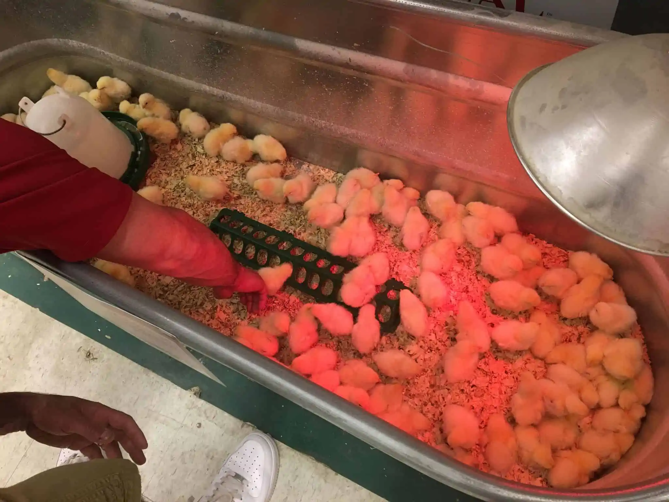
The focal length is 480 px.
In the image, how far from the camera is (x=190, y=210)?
66.5 inches

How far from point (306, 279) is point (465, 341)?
0.51 meters

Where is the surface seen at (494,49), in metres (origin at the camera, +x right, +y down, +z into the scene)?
(0.42, -0.52, 1.25)

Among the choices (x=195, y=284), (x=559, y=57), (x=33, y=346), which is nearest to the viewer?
(x=559, y=57)

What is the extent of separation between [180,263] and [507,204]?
100 centimetres

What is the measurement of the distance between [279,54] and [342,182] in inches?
18.6

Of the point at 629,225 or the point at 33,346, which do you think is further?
the point at 33,346

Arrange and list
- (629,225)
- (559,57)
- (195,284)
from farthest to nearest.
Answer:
(195,284), (559,57), (629,225)

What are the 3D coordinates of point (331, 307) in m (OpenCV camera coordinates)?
(-0.01, 0.16, 1.39)

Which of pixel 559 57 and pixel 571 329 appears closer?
pixel 559 57

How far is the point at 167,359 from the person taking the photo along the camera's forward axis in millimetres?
1439

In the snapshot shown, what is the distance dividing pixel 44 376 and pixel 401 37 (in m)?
1.64

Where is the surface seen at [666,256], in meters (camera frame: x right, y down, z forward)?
(0.34, 0.01, 0.50)

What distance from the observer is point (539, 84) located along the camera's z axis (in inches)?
20.9

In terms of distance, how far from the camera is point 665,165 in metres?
0.45

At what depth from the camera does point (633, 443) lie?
121 cm

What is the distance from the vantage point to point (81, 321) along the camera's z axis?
1.68 meters

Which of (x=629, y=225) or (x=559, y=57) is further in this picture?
(x=559, y=57)

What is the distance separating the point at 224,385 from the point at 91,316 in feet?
1.88

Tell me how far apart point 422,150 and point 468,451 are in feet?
2.87

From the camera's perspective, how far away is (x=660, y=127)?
441mm

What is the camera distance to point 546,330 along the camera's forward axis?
1.33m

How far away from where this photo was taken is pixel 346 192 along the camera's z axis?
157cm
